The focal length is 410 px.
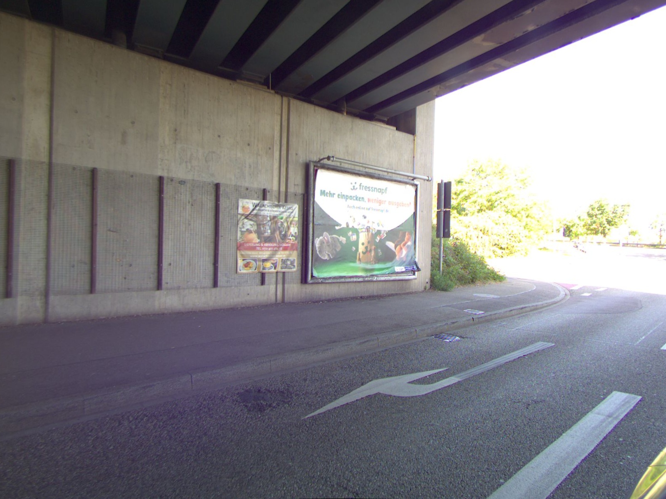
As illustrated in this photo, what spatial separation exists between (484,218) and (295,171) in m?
43.8

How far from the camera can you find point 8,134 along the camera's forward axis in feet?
20.4

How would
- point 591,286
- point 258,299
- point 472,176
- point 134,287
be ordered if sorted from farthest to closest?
point 472,176 > point 591,286 > point 258,299 > point 134,287

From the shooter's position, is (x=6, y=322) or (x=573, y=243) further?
(x=573, y=243)

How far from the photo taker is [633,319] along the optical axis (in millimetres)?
8845

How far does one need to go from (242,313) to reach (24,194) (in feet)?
12.6

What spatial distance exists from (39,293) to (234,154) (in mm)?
4061

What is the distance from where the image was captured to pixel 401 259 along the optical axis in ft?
37.6

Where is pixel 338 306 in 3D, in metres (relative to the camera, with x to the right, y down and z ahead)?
(0.12, 1.18, 8.89)

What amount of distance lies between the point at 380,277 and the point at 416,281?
1695mm

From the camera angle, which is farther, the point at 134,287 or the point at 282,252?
the point at 282,252

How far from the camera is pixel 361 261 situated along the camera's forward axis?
10568 millimetres

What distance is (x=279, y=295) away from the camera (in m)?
9.26

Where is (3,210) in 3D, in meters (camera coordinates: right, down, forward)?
(-4.85, -0.56, 6.21)

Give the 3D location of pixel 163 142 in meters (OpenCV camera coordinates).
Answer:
(-3.08, -1.88, 7.60)

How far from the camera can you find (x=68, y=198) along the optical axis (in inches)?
264

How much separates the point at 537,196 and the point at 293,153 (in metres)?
57.0

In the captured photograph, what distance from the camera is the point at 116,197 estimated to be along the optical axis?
7.14 m

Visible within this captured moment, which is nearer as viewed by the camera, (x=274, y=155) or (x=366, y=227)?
(x=274, y=155)

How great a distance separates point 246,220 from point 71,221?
3.07 metres

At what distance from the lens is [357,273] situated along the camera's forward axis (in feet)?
34.3

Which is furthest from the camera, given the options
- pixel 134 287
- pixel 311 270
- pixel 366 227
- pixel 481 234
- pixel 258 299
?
pixel 481 234

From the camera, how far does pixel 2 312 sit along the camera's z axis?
20.4ft
